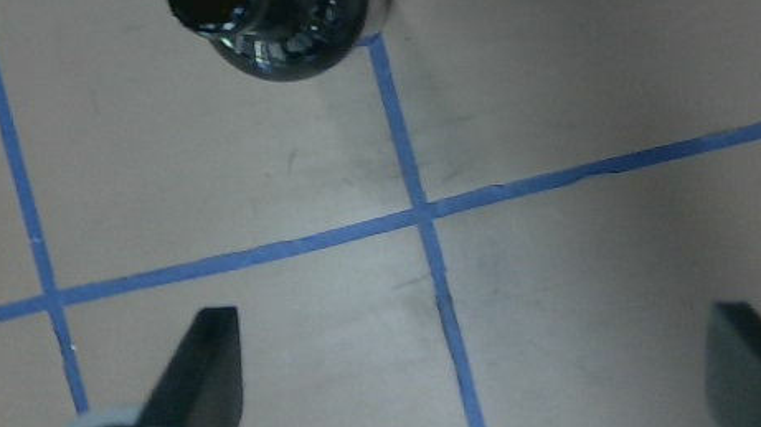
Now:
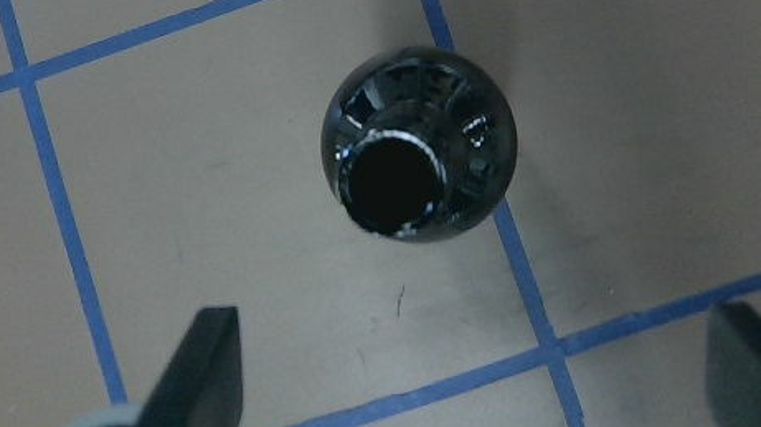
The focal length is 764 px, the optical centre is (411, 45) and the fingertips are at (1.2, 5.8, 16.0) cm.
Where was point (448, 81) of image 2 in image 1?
out of view
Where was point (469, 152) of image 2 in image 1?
[322, 5]
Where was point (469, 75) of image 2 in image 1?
out of view
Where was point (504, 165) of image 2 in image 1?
[352, 21]
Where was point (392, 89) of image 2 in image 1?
out of view
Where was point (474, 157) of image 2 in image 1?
[329, 11]
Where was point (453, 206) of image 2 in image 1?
[311, 49]
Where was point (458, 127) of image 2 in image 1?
out of view
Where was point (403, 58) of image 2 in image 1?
out of view
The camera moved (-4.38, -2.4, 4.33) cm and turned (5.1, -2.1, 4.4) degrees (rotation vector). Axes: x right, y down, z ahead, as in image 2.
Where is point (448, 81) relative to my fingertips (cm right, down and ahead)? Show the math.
Same point in image 1: out of view, so can't triangulate
Estimated depth: about 27.6 cm
Right of the camera = (x - centre x) * depth / focal length = (448 - 411) * 27.6 / 764 = 1.3 cm
Down from the camera = (y - centre y) * depth / focal length = (81 - 45) * 27.6 / 764 = 1.3 cm
From the fingertips = (right, down, depth) - fingertips = (1.3, 1.3, 27.6) - (1.2, 5.8, 16.0) = (0.1, -4.5, 11.6) cm
Between the fingers? no
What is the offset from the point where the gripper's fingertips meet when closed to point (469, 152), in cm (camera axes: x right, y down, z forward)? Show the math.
Same point in image 1: (322, 5)
Lens distortion: small
With the camera's turn undone = (322, 5) rotated by (-5.1, 2.1, -4.4) degrees = (350, 79)
Disparity in x = 350 - 469 = -119 px
Pixels from centre = 350 - 411 = -61 px
Depth = (focal length * move right - pixels from centre * move ahead) / disparity = (764 * (-4.38) - (-61) * 4.33) / (-119) = (-3346.32 - (-264.13)) / (-119) = -3082.19 / (-119) = 25.9 cm
Right of the camera = (x - centre x) * depth / focal length = (469 - 411) * 25.9 / 764 = 2.0 cm
Down from the camera = (y - centre y) * depth / focal length = (152 - 45) * 25.9 / 764 = 3.6 cm
From the fingertips = (right, down, depth) - fingertips = (2.0, 3.6, 25.9) - (1.2, 5.8, 16.0) = (0.8, -2.2, 9.9) cm
Between the fingers? no
